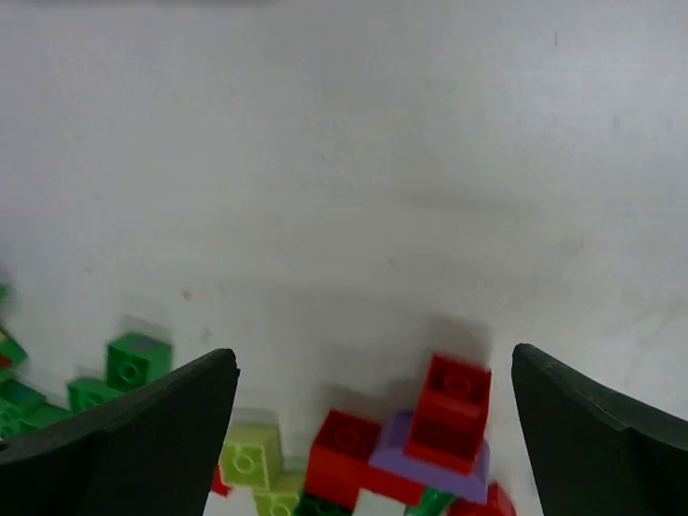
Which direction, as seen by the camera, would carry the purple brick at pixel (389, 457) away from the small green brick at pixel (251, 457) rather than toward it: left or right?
Right.

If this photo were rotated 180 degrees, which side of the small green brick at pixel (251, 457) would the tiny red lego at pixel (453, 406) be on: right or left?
Left.

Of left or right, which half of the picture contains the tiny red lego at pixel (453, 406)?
Right.

